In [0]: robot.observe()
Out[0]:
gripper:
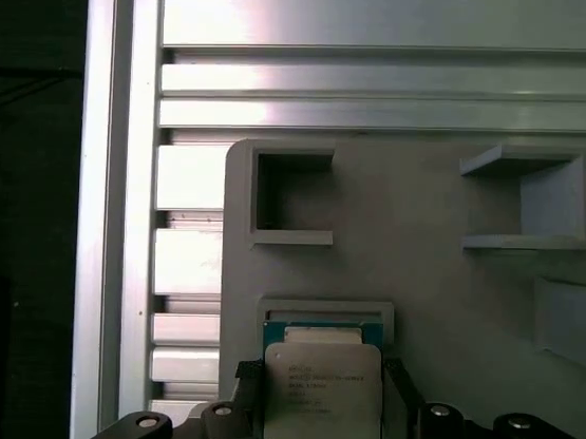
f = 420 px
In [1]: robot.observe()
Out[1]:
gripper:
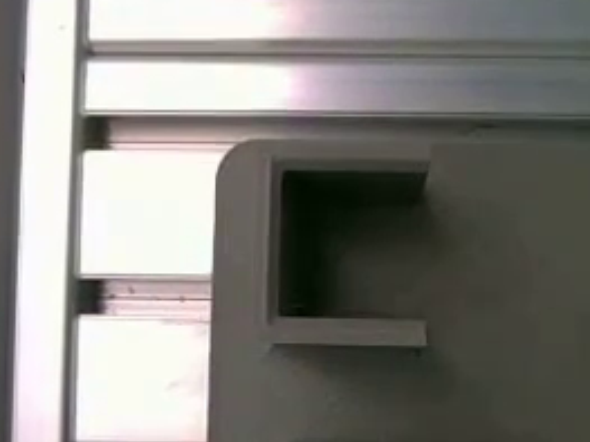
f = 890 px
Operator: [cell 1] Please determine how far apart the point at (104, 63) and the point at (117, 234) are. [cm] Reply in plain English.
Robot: 4.2 cm or so.
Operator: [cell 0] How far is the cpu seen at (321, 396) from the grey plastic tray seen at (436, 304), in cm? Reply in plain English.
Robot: That's roughly 7.0 cm.
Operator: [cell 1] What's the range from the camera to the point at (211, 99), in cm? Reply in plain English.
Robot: It's 22.2 cm away.
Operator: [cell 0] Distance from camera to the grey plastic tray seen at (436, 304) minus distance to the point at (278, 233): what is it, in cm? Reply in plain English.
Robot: It's 3.5 cm farther away.
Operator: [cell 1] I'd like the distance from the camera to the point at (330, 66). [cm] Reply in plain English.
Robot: The point at (330, 66) sits about 22.0 cm away.
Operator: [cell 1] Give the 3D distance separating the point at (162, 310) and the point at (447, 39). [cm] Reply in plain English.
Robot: My estimate is 9.6 cm.
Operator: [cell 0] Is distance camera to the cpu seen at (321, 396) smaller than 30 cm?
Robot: Yes
